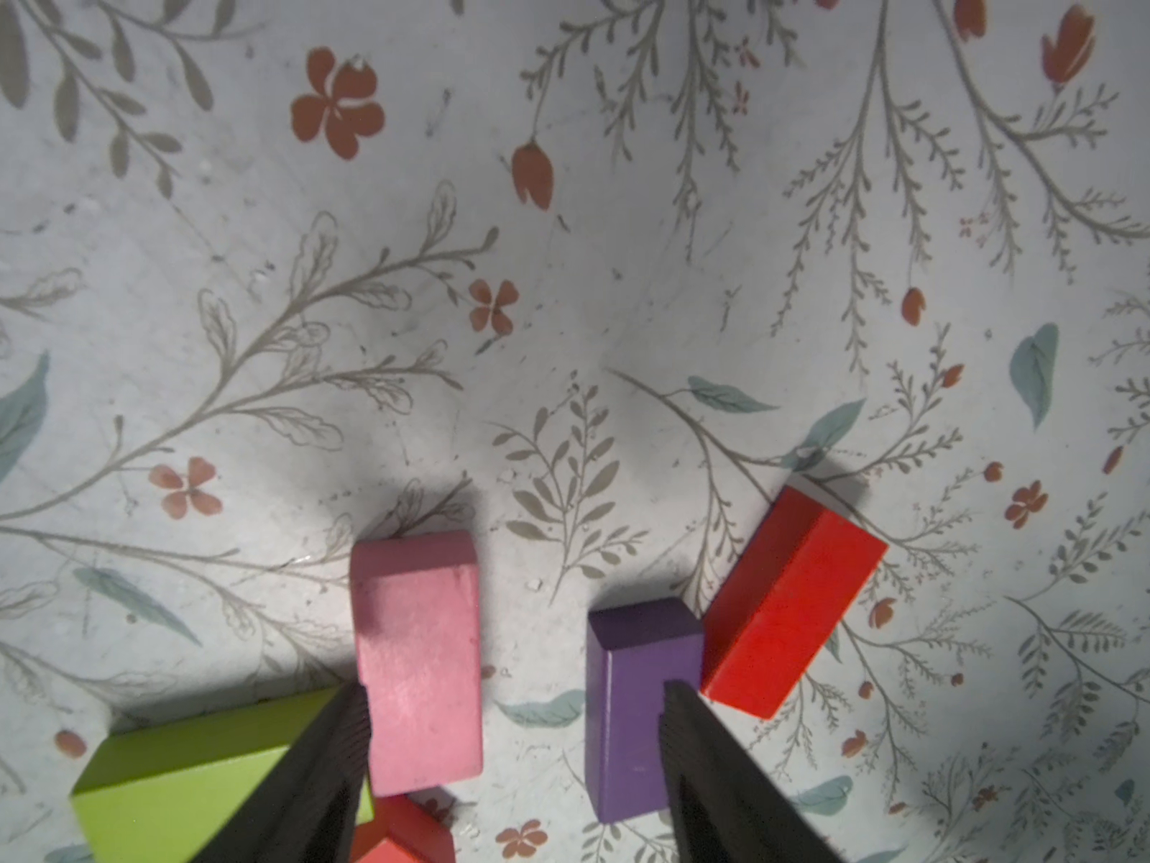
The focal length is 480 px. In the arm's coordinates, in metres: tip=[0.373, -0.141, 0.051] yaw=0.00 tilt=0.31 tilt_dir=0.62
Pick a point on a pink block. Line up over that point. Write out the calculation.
Pink block: at (418, 666)
Where the gripper would land: (490, 638)
Error right in the image ≈ -0.016 m
Error up in the image ≈ -0.003 m
Image right, in the arm's axes = (cos(yaw), sin(yaw)) = (cos(0.00), sin(0.00)) = (1.000, 0.000)
Image up, in the arm's axes = (-sin(yaw), cos(yaw)) = (0.000, 1.000)
Move = error right · image right + error up · image up = -0.016 · (1.000, 0.000) + (-0.003) · (0.000, 1.000) = (-0.016, -0.003) m
Target = tip + move = (0.373, -0.141) + (-0.016, -0.003) = (0.357, -0.144) m
Distance to move = √((-0.016)² + (-0.003)²) = 0.016 m
Already lined up (within 0.02 m)? 0.016 < 0.02, so yes
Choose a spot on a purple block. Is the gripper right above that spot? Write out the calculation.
Purple block: at (635, 702)
Where the gripper would land: (490, 638)
Error right in the image ≈ 0.040 m
Error up in the image ≈ -0.027 m
Image right, in the arm's axes = (cos(yaw), sin(yaw)) = (cos(0.00), sin(0.00)) = (1.000, 0.000)
Image up, in the arm's axes = (-sin(yaw), cos(yaw)) = (0.000, 1.000)
Move = error right · image right + error up · image up = 0.040 · (1.000, 0.000) + (-0.027) · (0.000, 1.000) = (0.040, -0.027) m
Target = tip + move = (0.373, -0.141) + (0.040, -0.027) = (0.413, -0.168) m
Distance to move = √(0.040² + (-0.027)²) = 0.048 m
Lined up (within 0.02 m)? 0.048 ≥ 0.02, so no
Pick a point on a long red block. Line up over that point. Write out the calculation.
Long red block: at (792, 605)
Where the gripper would land: (490, 638)
Error right in the image ≈ 0.085 m
Error up in the image ≈ -0.005 m (as if seen from straight overhead; perspective puts the point's pixel above the landing spot)
Image right, in the arm's axes = (cos(yaw), sin(yaw)) = (cos(0.00), sin(0.00)) = (1.000, 0.000)
Image up, in the arm's axes = (-sin(yaw), cos(yaw)) = (0.000, 1.000)
Move = error right · image right + error up · image up = 0.085 · (1.000, 0.000) + (-0.005) · (0.000, 1.000) = (0.085, -0.005) m
Target = tip + move = (0.373, -0.141) + (0.085, -0.005) = (0.458, -0.146) m
Distance to move = √(0.085² + (-0.005)²) = 0.085 m
Already lined up (within 0.02 m)? 0.085 ≥ 0.02, so no
